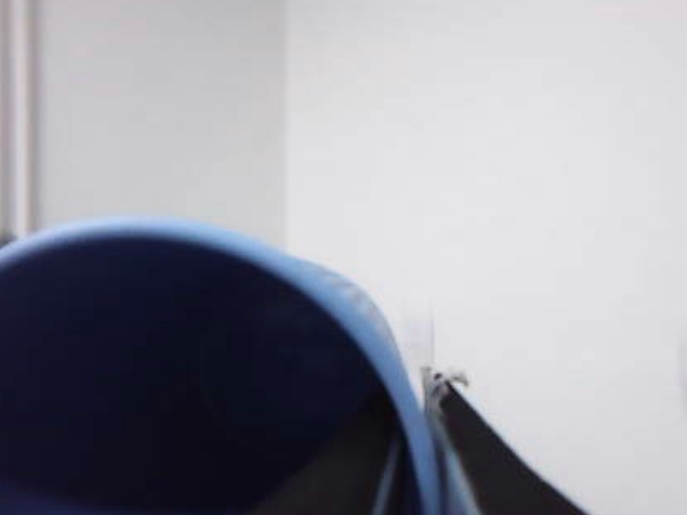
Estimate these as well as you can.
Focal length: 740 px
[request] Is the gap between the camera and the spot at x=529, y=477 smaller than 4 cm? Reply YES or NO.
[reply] NO
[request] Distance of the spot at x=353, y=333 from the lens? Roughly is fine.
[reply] 10 cm
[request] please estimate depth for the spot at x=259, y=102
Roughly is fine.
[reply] 145 cm
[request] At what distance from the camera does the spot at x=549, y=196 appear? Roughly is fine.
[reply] 106 cm
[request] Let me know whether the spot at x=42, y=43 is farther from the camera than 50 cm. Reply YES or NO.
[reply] YES
